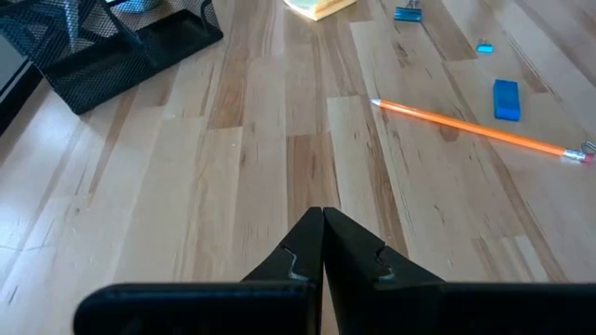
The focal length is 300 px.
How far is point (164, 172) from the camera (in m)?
0.29
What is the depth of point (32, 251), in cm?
25.0
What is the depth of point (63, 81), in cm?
34.3
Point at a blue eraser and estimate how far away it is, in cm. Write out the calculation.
Location: (506, 92)
Endpoints: (494, 100), (519, 100)
Apparent size = 519 - 494 = 25 px
Real size: about 2.3 cm
Distance from the camera = focal length * real size / apparent size = 300 * 2.3 / 25 = 27.6 cm
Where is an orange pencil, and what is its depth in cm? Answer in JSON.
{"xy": [491, 133], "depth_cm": 27.5}
